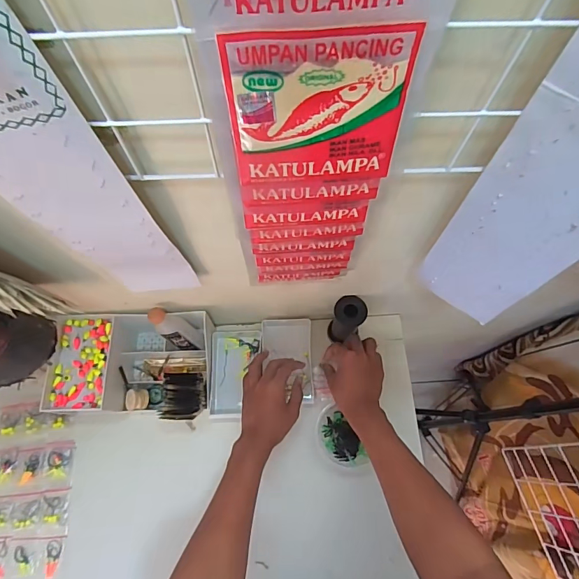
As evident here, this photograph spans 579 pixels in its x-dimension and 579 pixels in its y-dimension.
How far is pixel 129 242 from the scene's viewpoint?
0.37 metres

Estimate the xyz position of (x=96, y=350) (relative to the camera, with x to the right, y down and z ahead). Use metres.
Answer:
(-0.295, 0.093, 0.609)

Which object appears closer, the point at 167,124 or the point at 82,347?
the point at 167,124

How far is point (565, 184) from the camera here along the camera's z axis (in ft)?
0.89

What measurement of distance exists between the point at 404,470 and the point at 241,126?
15.65 inches

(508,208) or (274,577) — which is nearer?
(508,208)

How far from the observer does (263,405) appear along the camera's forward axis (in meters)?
0.54

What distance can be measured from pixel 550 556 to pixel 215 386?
73.0 cm

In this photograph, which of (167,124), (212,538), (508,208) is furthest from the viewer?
(212,538)

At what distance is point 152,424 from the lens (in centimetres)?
65.3

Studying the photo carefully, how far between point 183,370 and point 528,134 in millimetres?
585

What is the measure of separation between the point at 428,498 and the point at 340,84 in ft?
1.29

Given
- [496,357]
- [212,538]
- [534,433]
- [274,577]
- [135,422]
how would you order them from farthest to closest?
[496,357], [534,433], [135,422], [274,577], [212,538]

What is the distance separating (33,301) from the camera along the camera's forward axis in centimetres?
43.0

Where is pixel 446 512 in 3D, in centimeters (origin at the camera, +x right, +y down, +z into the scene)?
(15.3, 21.7, 39.0)

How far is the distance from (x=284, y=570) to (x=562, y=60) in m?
0.68

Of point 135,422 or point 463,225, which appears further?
point 135,422

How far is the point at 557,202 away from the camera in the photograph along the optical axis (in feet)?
0.93

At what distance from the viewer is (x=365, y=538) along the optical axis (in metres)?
0.61

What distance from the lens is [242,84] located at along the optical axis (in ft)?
0.69

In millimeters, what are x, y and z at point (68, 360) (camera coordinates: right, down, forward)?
(-334, 107, 603)

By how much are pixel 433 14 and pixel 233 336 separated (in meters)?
0.57

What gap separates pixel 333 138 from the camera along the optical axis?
0.24 meters
